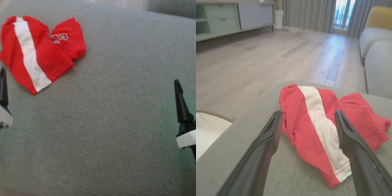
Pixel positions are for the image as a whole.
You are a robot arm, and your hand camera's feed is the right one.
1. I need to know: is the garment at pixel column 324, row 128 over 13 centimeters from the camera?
Yes
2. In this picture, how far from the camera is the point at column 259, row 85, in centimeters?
About 110.4 centimeters
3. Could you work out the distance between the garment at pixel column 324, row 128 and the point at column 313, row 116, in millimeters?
About 36 millimeters
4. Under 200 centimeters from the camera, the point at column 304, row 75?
Yes
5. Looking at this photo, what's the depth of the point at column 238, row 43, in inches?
About 78.6 inches
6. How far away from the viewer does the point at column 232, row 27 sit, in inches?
About 73.0 inches
